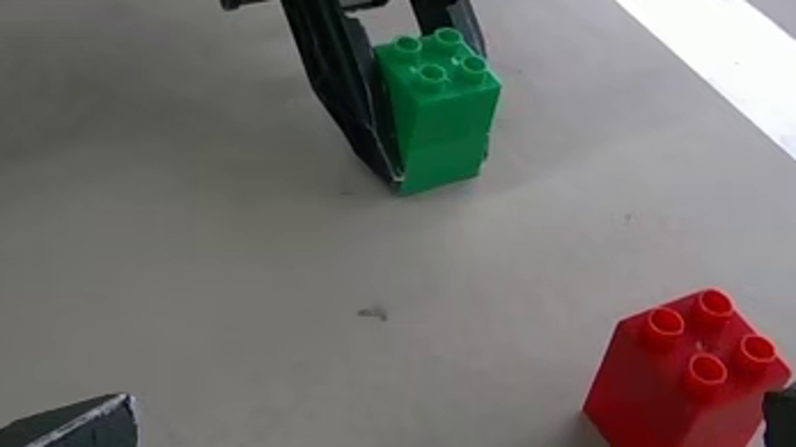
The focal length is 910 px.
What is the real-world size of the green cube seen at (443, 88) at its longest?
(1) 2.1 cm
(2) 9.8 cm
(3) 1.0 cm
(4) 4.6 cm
(4) 4.6 cm
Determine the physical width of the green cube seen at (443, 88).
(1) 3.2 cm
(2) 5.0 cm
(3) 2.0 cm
(1) 3.2 cm
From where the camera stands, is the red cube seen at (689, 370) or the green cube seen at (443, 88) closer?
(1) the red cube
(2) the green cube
(1) the red cube
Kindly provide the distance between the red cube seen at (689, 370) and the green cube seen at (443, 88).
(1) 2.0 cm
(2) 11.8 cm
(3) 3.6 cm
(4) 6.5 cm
(2) 11.8 cm
